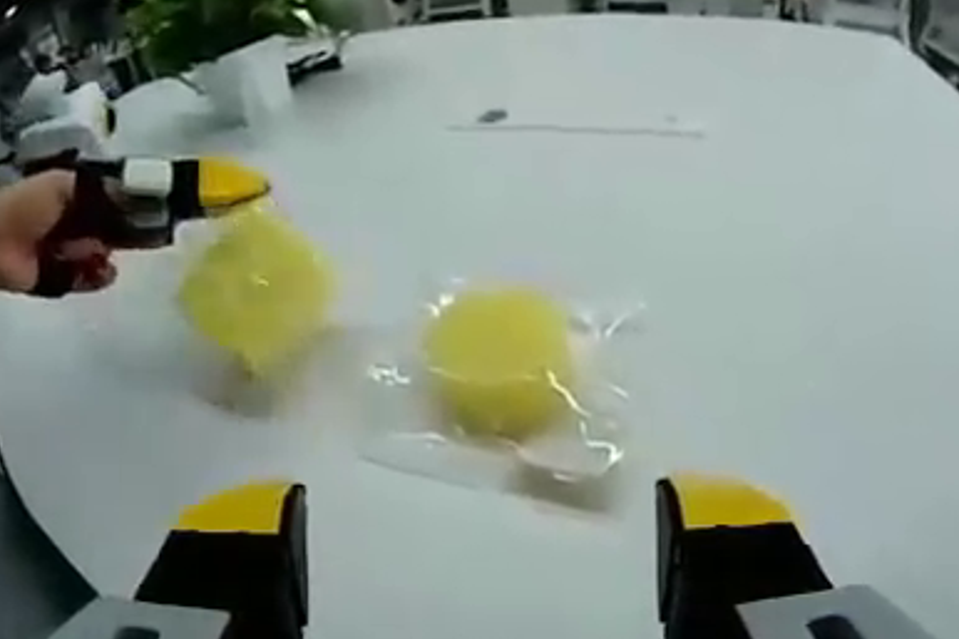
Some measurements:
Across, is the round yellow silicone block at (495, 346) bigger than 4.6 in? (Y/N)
N.

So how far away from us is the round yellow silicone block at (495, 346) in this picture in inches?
Around 10.6 in.

